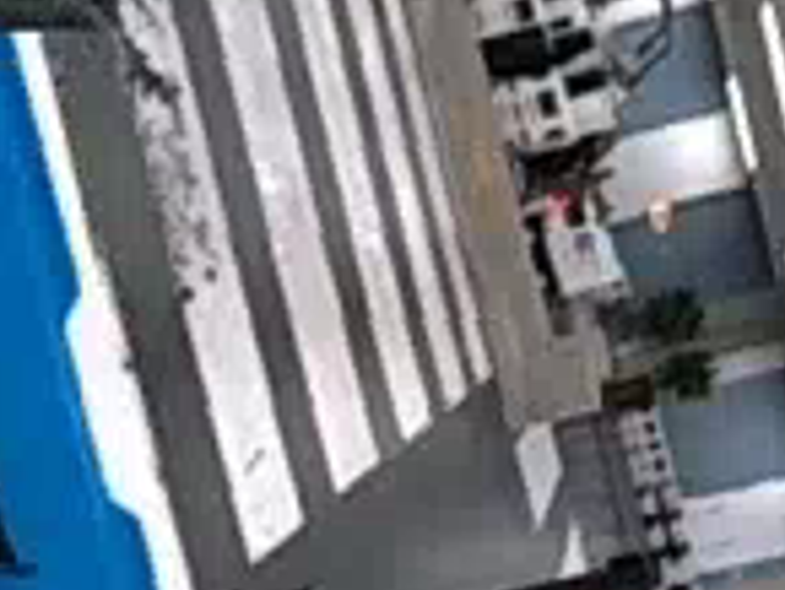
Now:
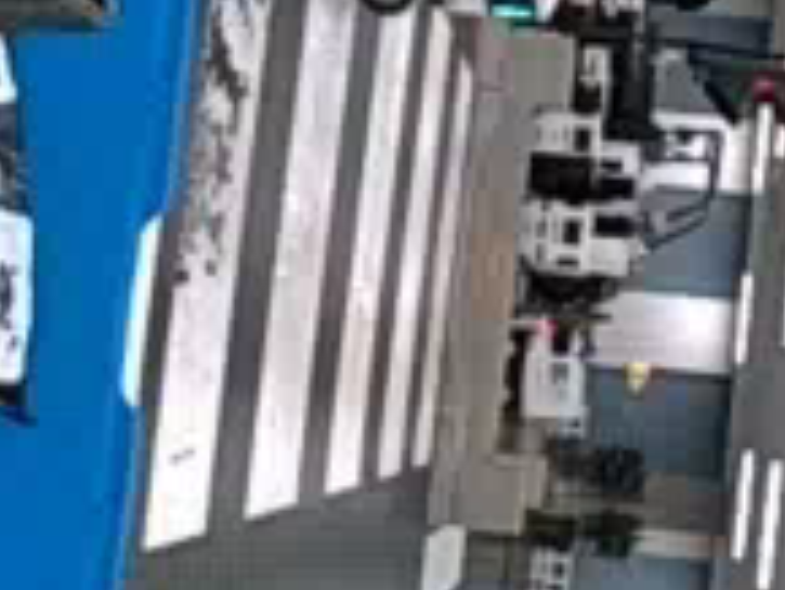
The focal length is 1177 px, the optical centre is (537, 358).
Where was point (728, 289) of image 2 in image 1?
[717, 101]
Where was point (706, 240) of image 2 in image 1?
[680, 62]
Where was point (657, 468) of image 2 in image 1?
[710, 297]
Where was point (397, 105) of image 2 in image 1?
[332, 45]
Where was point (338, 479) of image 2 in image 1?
[410, 422]
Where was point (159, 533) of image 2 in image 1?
[261, 541]
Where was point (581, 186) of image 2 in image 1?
[540, 55]
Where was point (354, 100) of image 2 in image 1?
[288, 56]
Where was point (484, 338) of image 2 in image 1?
[500, 236]
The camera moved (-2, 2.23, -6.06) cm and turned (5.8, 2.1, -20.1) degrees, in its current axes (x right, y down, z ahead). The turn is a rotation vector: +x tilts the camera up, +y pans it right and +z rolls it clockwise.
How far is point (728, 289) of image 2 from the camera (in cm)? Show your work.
Match in image 1: (717, 101)
Lens distortion: small
Corrected for the turn = (717, 101) rotated by (-5.8, -2.1, 20.1) degrees = (727, 290)
Shift in x = 727 - 728 = -1 px, too small to triangulate
Estimated depth ≈ 1120.7 cm
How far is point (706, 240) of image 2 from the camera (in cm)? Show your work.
Match in image 1: (680, 62)
Lens distortion: small
Corrected for the turn = (680, 62) rotated by (-5.8, -2.1, 20.1) degrees = (705, 242)
Shift in y = 242 - 240 = 2 px, too small to triangulate
Estimated depth ≈ 1119.4 cm
